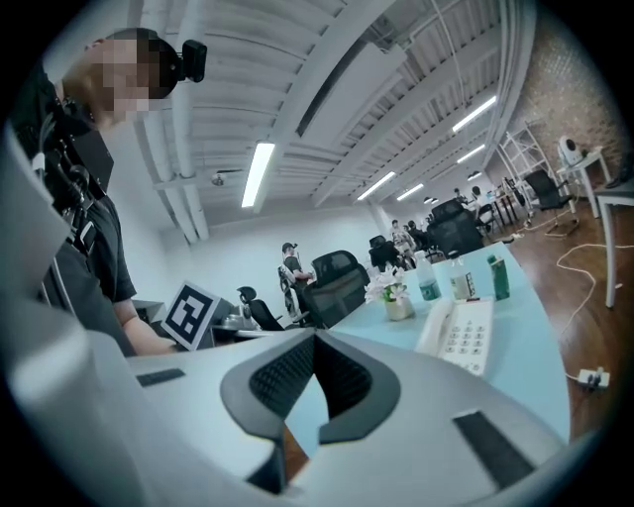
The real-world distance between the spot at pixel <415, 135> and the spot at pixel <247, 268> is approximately 17 feet.
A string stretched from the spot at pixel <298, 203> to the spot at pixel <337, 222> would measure 4 feet.
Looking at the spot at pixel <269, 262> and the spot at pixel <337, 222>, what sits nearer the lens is the spot at pixel <269, 262>.
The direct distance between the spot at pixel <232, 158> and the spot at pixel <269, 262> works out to 7 feet.
